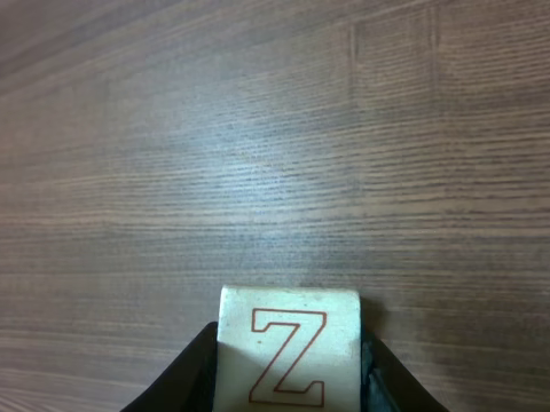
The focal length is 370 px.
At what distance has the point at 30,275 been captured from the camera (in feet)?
0.906

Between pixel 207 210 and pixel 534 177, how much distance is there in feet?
0.515

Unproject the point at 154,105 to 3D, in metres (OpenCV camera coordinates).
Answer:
(-0.075, -0.062, 0.233)

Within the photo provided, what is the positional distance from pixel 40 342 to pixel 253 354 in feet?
0.831

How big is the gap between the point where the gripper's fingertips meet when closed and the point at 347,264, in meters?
0.086

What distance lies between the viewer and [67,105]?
270mm

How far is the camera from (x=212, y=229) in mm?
209

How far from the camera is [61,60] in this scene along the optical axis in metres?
0.275

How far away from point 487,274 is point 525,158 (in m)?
0.049

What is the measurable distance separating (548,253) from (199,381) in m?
0.141

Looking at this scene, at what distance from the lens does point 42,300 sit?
268 mm

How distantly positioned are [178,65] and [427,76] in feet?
0.474

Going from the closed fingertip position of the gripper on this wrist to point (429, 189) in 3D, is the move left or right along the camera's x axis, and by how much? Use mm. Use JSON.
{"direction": "right", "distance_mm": 65}

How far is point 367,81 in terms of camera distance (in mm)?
175

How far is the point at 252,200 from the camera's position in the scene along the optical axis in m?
0.199

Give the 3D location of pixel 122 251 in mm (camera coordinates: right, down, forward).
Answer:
(-96, 29, 238)

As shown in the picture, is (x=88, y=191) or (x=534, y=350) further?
(x=88, y=191)

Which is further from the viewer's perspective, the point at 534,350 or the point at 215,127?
the point at 215,127

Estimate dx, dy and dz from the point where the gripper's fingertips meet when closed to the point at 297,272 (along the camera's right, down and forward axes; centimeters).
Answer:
(0.8, -0.1, 9.1)

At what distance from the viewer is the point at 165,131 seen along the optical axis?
8.96 inches

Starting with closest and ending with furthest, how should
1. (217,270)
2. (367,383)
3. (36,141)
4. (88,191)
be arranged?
(367,383) < (217,270) < (88,191) < (36,141)

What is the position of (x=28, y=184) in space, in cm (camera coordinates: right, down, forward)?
(-18.4, -1.6, 28.3)

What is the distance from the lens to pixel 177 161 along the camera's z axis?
223mm

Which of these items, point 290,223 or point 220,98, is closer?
point 290,223

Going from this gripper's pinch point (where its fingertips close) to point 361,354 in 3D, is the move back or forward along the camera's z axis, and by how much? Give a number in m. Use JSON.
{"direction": "back", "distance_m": 0.017}

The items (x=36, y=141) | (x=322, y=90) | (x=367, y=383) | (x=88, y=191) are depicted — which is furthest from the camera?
(x=36, y=141)
